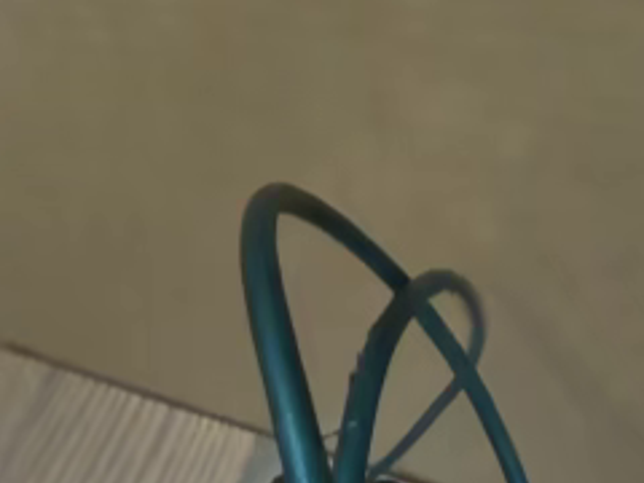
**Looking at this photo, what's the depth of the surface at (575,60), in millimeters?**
roughly 139 millimeters

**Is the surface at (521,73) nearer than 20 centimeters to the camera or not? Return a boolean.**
true

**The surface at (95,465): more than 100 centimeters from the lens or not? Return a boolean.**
false

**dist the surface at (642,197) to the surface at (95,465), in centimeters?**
roughly 33.7 centimeters

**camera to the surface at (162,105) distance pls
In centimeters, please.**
roughly 20.1 centimeters

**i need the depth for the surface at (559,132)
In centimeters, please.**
roughly 15.6 centimeters

